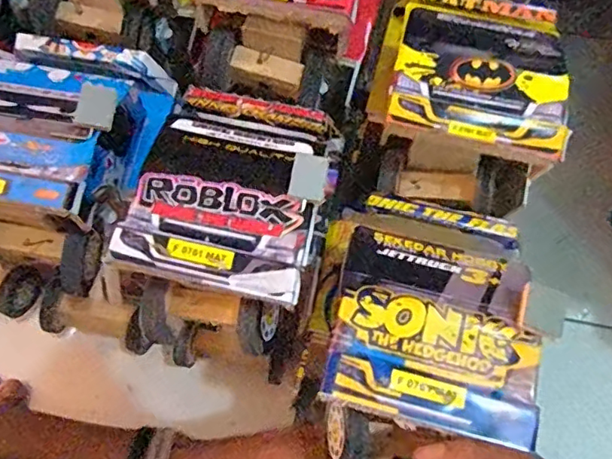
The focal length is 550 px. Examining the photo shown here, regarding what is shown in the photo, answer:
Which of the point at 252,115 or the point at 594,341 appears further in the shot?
the point at 594,341

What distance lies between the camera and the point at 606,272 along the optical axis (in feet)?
2.124

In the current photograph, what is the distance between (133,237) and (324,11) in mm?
179

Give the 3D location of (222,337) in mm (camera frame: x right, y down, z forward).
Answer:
(-79, 101, 508)

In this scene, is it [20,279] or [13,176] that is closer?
[13,176]

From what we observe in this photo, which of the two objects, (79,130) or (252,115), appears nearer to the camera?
(79,130)

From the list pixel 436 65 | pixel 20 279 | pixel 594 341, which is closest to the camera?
pixel 436 65

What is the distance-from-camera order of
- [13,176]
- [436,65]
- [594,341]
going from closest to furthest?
[13,176] → [436,65] → [594,341]

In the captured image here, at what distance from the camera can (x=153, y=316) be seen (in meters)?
0.333

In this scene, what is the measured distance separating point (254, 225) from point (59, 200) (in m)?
0.106

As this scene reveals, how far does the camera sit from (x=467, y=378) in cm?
26.5

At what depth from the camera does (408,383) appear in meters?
0.258

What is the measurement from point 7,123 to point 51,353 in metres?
0.341

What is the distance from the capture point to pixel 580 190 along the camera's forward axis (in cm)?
66.2

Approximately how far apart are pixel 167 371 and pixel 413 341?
365mm

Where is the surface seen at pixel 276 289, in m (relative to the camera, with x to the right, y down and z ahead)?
(-0.015, 0.030, 0.278)

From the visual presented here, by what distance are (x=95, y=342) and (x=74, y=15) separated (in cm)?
34.1

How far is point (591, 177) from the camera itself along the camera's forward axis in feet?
2.147

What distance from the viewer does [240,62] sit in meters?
0.379

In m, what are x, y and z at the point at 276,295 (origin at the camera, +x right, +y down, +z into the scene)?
(-0.015, 0.034, 0.278)

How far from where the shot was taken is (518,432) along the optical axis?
0.254 m

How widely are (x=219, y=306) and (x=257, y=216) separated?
0.074 m

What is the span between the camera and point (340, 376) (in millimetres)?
258
